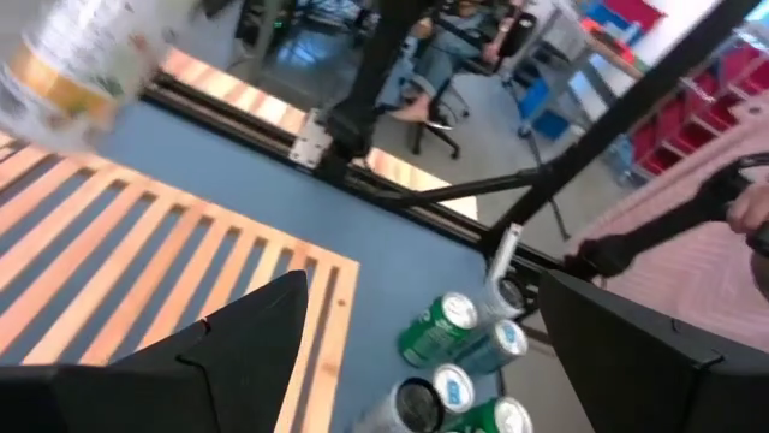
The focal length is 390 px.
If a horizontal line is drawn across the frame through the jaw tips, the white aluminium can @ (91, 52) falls above it.
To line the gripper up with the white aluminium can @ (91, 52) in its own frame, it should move 183 mm to the left and 71 mm up.
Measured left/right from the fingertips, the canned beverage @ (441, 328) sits 59 mm to the right.
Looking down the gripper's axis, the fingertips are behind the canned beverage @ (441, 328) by 342 mm.
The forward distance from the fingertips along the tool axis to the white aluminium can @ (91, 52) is 146 mm.
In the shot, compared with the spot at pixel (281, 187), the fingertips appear lower.
